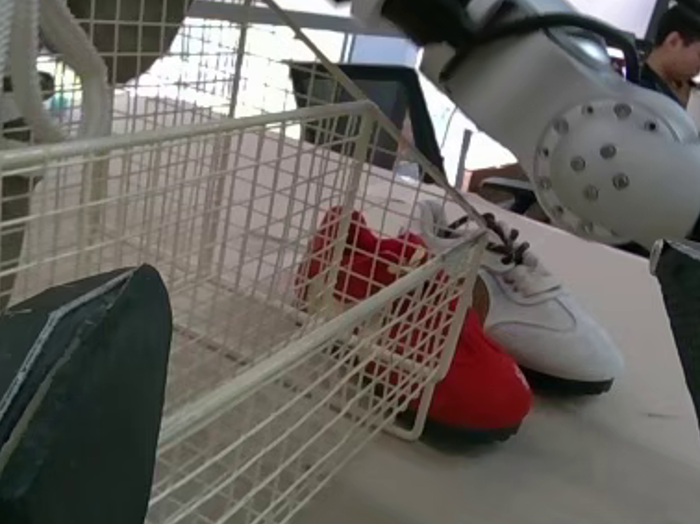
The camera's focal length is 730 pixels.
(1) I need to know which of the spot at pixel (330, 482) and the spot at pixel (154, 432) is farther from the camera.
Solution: spot at pixel (330, 482)
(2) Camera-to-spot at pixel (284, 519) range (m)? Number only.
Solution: 0.288
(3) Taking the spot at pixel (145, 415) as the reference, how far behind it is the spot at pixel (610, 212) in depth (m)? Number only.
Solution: 0.181
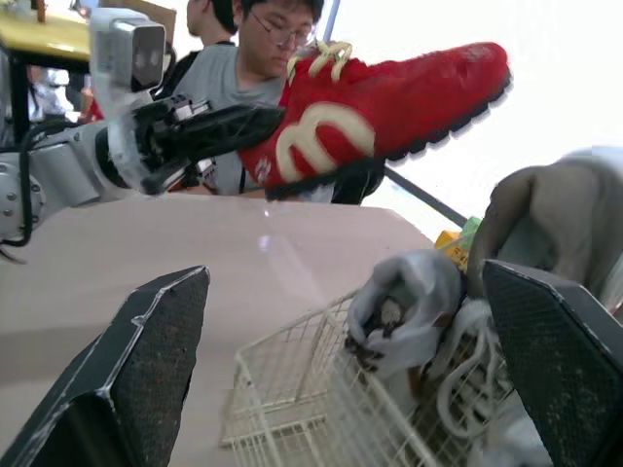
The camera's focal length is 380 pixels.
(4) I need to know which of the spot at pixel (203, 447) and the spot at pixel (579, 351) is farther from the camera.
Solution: spot at pixel (203, 447)
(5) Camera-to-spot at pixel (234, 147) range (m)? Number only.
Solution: 0.269
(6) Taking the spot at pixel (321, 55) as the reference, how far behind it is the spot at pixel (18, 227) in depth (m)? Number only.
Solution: 0.047
